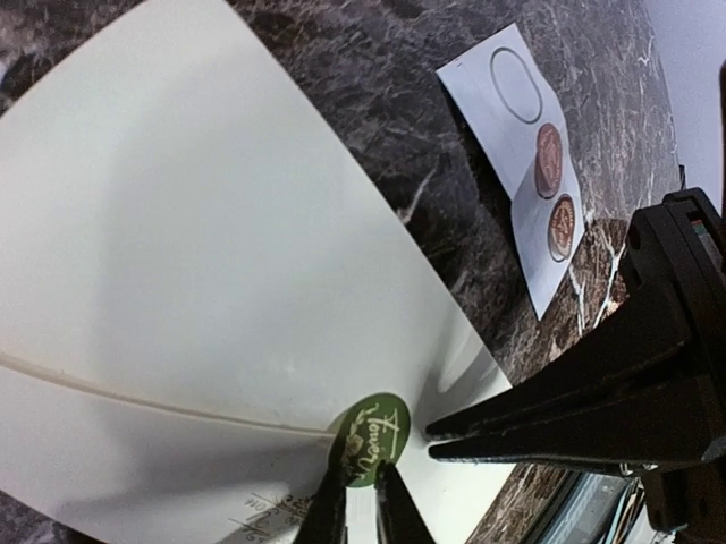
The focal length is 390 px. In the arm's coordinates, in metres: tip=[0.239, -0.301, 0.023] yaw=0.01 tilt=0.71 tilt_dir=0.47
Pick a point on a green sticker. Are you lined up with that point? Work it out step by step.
Green sticker: pixel (374, 431)
Where the gripper would land if lowered vertically: (347, 468)
Offset right in the picture: about 0.010 m
Offset up in the picture: about 0.009 m
Picture right, in the arm's axes = (cos(yaw), sin(yaw)) = (cos(0.01), sin(0.01)) = (1.000, 0.010)
Picture up, in the arm's axes = (-sin(yaw), cos(yaw)) = (-0.010, 1.000)
Move = offset right * picture right + offset up * picture up = 0.010 * (1.000, 0.010) + 0.009 * (-0.010, 1.000) = (0.010, 0.009) m
Goal = tip + move = (0.239, -0.301) + (0.010, 0.009) = (0.249, -0.292) m
Distance to move = sqrt(0.010^2 + 0.009^2) = 0.013 m
Lined up (within 0.02 m)? 0.013 < 0.02, so yes
